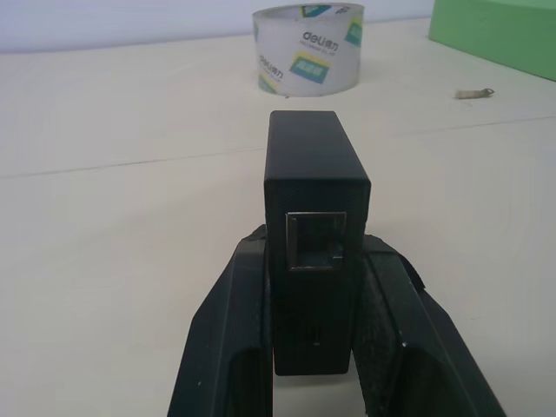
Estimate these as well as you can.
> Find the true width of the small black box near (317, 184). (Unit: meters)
0.019m
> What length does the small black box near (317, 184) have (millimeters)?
69mm
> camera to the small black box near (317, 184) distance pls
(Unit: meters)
0.066m
